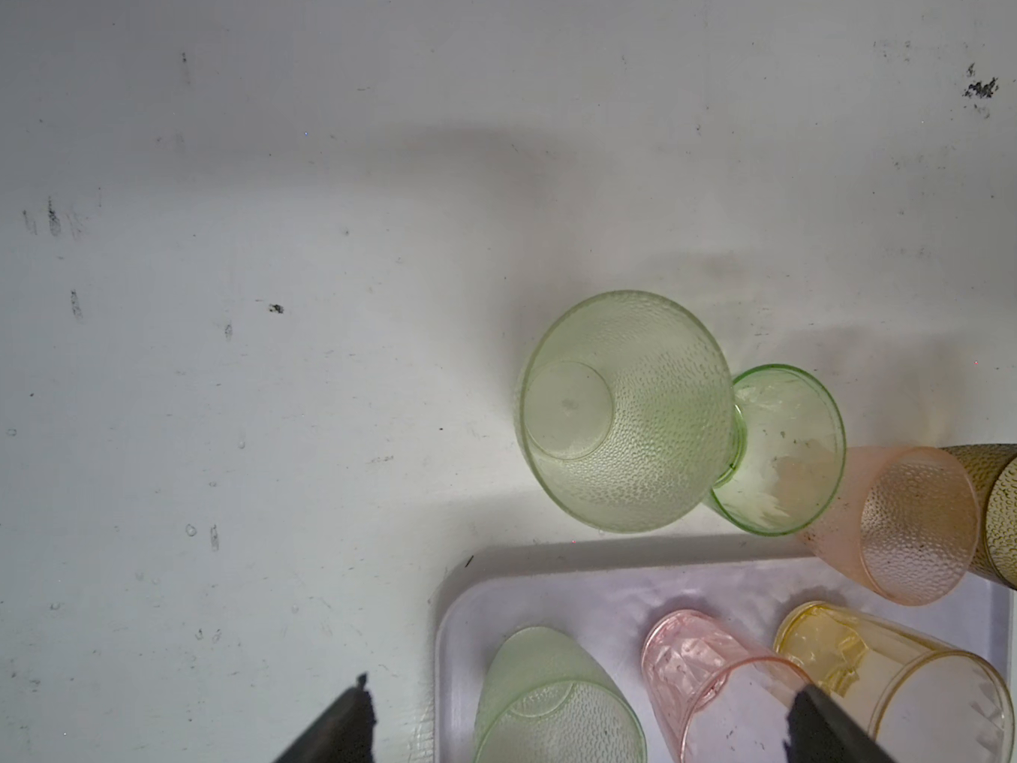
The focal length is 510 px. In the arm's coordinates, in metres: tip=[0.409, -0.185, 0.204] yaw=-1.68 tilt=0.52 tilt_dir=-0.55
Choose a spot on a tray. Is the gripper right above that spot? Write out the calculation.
Tray: at (604, 607)
Going straight down, the gripper lands at: (491, 522)
Gap right in the image ≈ 0.065 m
Gap up in the image ≈ -0.048 m
Image right, in the arm's axes = (cos(yaw), sin(yaw)) = (cos(-1.68), sin(-1.68)) = (-0.109, -0.994)
Image up, in the arm's axes = (-sin(yaw), cos(yaw)) = (0.994, -0.109)
Move = gap right × image right + gap up × image up = 0.065 × (-0.109, -0.994) + (-0.048) × (0.994, -0.109) = (-0.055, -0.059) m
New position = tip + move = (0.409, -0.185) + (-0.055, -0.059) = (0.354, -0.244) m
Length of the move = √((-0.055)² + (-0.059)²) = 0.081 m
Lined up (within 0.02 m)? 0.081 ≥ 0.02, so no
